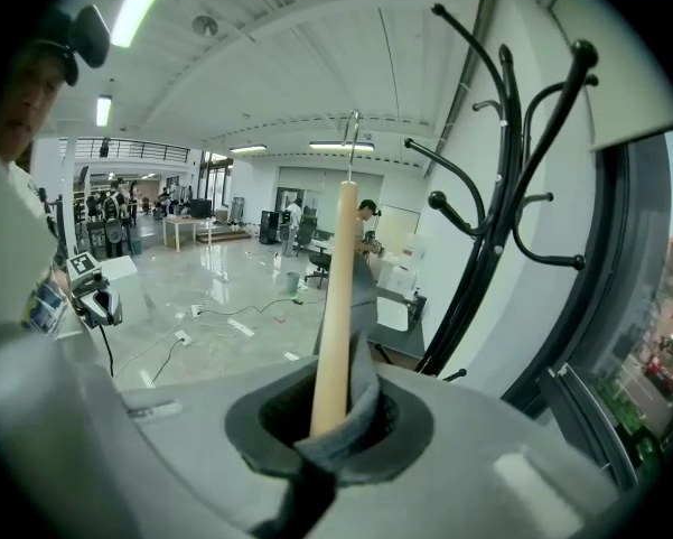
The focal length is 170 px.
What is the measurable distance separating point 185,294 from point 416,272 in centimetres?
309.5

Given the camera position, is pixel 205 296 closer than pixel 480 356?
No

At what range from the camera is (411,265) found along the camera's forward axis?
1.913 meters

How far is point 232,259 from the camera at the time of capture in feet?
11.236

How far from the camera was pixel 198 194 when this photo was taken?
16.047ft

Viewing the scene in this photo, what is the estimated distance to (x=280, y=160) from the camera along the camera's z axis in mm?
4468

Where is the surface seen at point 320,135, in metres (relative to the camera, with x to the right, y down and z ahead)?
(-0.325, -2.789, 2.965)

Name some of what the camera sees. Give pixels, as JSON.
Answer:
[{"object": "metal hook", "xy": [354, 128]}]

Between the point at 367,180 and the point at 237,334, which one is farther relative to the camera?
the point at 367,180

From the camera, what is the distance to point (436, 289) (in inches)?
42.67

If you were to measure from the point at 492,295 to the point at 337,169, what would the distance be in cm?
475.1

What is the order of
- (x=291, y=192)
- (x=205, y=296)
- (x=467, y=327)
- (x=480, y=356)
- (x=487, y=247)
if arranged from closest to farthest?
(x=487, y=247) < (x=467, y=327) < (x=480, y=356) < (x=205, y=296) < (x=291, y=192)

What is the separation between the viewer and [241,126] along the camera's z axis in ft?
8.812

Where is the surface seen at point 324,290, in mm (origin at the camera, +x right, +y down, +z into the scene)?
(-218, 378, 2970)

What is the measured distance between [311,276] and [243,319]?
167.4 centimetres

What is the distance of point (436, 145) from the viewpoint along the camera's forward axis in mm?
2047

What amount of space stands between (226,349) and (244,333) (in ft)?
0.895

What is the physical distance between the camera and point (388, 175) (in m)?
3.865
